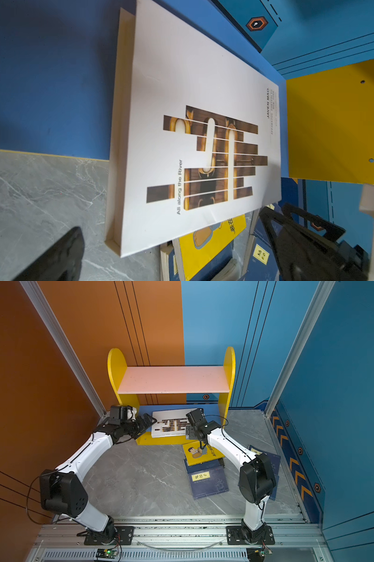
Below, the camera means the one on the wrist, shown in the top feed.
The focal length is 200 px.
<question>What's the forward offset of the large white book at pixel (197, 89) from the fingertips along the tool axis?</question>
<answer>approx. 4.8 in</answer>
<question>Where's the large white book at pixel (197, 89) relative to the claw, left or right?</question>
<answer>right</answer>
